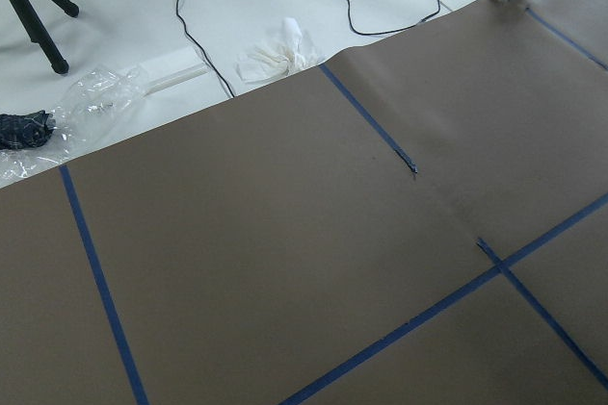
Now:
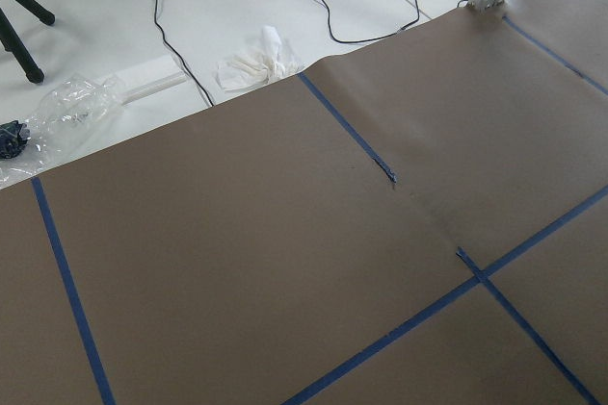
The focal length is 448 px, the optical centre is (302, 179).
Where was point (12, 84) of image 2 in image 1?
[37, 74]
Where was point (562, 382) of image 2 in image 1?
[582, 372]
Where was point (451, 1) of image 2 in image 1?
out of view
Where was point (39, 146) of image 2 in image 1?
[64, 136]
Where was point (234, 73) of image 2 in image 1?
[255, 65]
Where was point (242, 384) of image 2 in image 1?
[265, 367]
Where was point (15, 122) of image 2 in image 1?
[42, 112]
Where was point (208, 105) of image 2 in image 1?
[229, 96]
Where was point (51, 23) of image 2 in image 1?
[75, 15]
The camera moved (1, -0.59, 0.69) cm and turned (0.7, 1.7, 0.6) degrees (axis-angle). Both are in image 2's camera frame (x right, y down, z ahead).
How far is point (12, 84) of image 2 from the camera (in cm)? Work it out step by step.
Match in image 1: (37, 74)
Lens distortion: small
Without the rotation = (37, 74) rotated by (-0.7, -1.7, -0.6) degrees = (18, 81)
Shift in x = 18 − 12 = 6 px, too small to triangulate
Depth ≈ 81.5 cm
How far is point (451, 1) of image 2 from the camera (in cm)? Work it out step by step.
Match in image 1: out of view, so can't triangulate
Depth ≈ 101.7 cm
